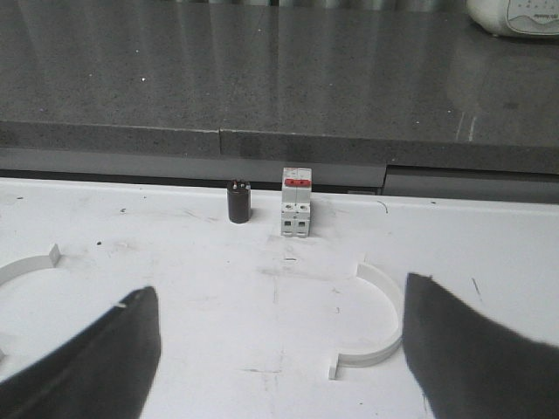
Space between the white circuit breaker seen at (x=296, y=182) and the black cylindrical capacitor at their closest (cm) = 4
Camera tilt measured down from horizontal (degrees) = 40
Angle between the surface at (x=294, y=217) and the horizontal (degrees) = 88
